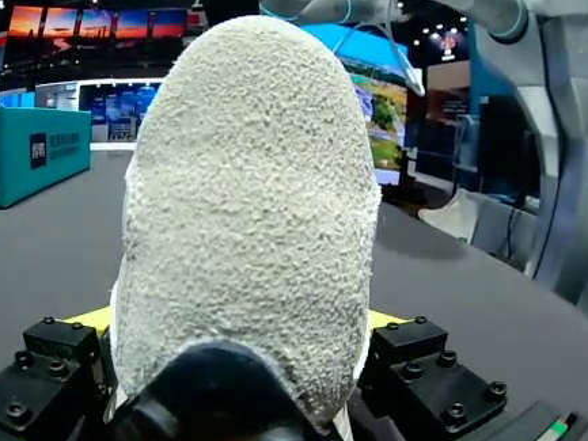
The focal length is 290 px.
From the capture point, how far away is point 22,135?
0.26 m

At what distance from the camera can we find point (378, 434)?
90mm

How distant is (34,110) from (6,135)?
8.4 centimetres

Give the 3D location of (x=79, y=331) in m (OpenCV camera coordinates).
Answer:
(-0.058, 0.033, 0.059)

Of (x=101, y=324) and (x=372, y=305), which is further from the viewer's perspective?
(x=372, y=305)

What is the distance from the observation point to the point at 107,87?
13.230 ft

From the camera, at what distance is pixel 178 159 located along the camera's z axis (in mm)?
53

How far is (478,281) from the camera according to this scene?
23.0cm

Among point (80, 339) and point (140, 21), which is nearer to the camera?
point (80, 339)

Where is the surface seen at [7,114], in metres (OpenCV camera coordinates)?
(-0.363, -0.134, 0.210)

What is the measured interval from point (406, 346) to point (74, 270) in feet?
0.71

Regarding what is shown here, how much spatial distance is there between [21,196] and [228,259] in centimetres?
43.5

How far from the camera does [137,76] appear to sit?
4.19 metres

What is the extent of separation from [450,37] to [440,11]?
492 millimetres

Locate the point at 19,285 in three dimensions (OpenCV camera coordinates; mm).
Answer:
(-184, 50, 126)

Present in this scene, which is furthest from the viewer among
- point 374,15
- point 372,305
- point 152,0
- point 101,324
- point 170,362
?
point 152,0

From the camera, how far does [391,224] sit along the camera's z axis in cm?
38.4

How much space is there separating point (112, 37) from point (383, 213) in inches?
226.66

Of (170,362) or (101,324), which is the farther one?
(101,324)

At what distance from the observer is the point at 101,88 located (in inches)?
156.89

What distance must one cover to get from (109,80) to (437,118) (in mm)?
5976

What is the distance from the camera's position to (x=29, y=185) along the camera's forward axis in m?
0.29

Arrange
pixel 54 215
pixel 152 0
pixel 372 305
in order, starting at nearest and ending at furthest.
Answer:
pixel 372 305 → pixel 54 215 → pixel 152 0
